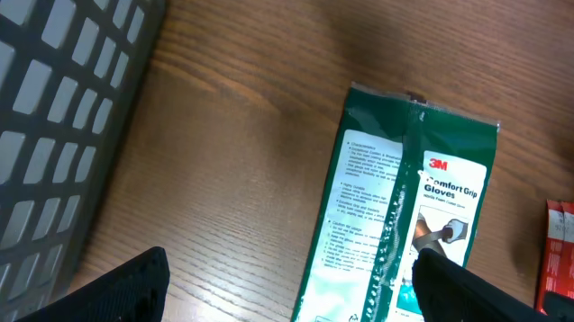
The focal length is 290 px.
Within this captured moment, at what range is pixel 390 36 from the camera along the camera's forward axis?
0.892 ft

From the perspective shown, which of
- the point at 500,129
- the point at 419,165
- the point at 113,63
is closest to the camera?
the point at 113,63

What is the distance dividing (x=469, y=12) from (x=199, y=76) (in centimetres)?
26.3

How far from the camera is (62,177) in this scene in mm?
184

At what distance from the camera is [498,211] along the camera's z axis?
257 millimetres

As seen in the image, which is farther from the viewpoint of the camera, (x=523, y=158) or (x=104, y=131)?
(x=523, y=158)

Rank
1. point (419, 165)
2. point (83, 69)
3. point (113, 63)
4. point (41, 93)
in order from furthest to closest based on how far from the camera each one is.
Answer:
point (419, 165)
point (113, 63)
point (83, 69)
point (41, 93)

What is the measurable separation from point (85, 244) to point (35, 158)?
125 millimetres

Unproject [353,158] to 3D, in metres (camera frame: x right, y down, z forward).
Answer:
(0.057, -0.002, 0.248)

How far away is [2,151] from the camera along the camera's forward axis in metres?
0.136

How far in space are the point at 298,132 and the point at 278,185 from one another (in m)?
0.050

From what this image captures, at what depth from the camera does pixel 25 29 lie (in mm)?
129

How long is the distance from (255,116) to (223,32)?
0.085 metres

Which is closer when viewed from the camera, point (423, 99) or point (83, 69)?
point (83, 69)

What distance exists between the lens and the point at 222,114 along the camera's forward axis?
26.2 centimetres

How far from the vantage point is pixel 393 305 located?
0.235 meters

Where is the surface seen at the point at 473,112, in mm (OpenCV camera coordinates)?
(171, -44, 266)

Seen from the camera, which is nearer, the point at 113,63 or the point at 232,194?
the point at 113,63

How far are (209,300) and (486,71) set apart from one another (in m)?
0.324

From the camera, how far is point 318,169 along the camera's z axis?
0.848 feet

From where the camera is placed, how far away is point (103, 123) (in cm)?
21.2

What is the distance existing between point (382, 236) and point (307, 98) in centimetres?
13.5

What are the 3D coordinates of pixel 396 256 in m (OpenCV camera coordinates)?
(0.089, 0.079, 0.238)
